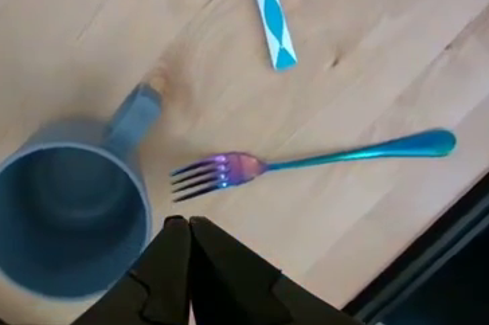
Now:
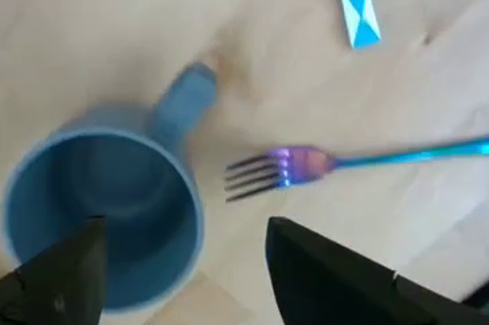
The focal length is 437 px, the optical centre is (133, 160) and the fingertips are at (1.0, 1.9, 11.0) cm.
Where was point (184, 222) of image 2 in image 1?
[136, 222]
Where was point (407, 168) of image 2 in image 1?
[323, 170]
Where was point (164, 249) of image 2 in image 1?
[118, 248]
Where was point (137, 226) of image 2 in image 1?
[96, 227]
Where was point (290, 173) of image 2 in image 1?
[227, 177]
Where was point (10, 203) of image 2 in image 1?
out of view
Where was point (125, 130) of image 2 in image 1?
[84, 143]
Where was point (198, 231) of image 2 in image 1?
[147, 230]
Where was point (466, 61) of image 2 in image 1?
[366, 80]
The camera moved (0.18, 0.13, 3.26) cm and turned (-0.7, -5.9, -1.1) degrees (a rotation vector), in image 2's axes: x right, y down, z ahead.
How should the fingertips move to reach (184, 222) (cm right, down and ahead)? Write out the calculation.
Match in image 1: (136, 222)
Lens distortion: small
With the camera's turn undone = (136, 222) rotated by (0.7, 5.9, 1.1) degrees = (180, 217)
Parallax in y = 217 - 222 = -5 px, too small to triangulate
Depth ≈ 21.7 cm
Right of the camera = (x - centre x) × depth / focal length = (184 - 133) × 21.7 / 437 = 2.5 cm
Down from the camera = (y - centre y) × depth / focal length = (222 - 160) × 21.7 / 437 = 3.1 cm
Offset = (right, down, depth) - fingertips = (2.5, 3.1, 21.7) - (1.0, 1.9, 11.0) = (1.5, 1.2, 10.7) cm
Would the fingertips close on that exact spot? no
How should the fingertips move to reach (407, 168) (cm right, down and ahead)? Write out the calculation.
Match in image 1: (323, 170)
Lens distortion: small
With the camera's turn undone = (323, 170) rotated by (0.7, 5.9, 1.1) degrees = (379, 169)
Parallax in x = 379 - 407 = -28 px
Pixels from centre = 379 - 133 = 246 px
Depth = (focal length × move right - pixels from centre × move ahead) / parallax = (437 × 0.18 - 246 × 3.26) / (-28) = (78.66 - 801.96) / (-28) = -723.3 / (-28) = 25.8 cm
Right of the camera ≈ 16.4 cm
Down from the camera ≈ 0.5 cm
Offset = (right, down, depth) - fingertips = (16.4, 0.5, 25.8) - (1.0, 1.9, 11.0) = (15.4, -1.4, 14.8) cm
Would the fingertips close on that exact spot? no
